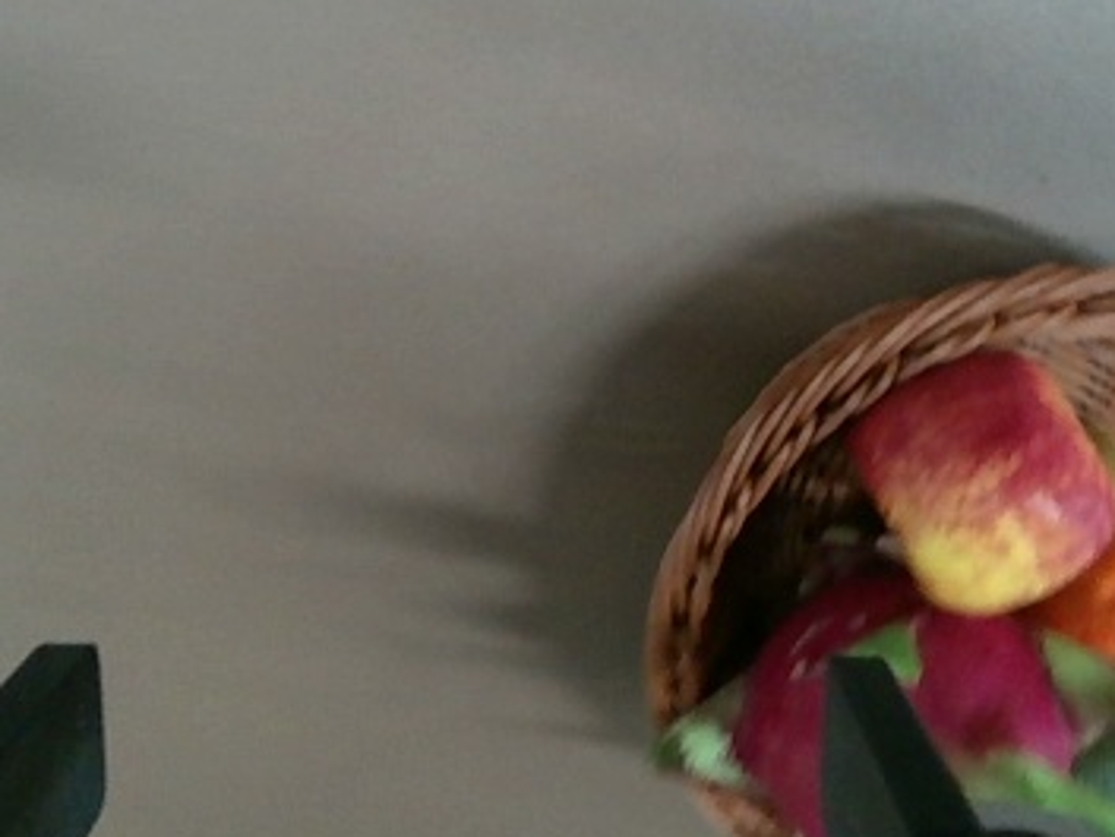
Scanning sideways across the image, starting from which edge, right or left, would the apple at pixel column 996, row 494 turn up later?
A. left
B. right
A.

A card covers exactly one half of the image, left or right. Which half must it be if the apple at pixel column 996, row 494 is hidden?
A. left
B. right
B.

